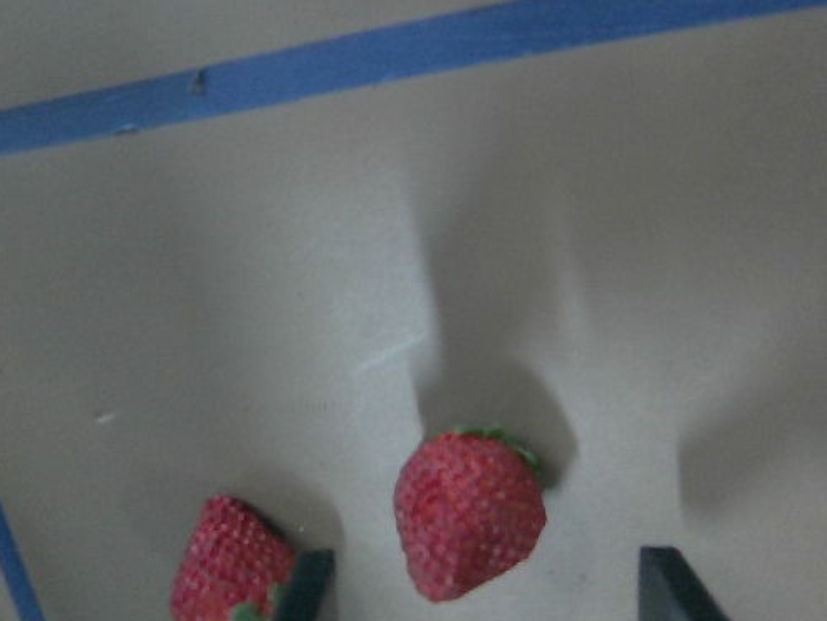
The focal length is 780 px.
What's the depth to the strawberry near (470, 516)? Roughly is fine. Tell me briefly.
Along the camera's viewing axis, the strawberry near (470, 516) is 149 mm out.

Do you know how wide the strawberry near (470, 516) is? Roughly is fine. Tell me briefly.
From the image, the width of the strawberry near (470, 516) is estimated at 29 mm.

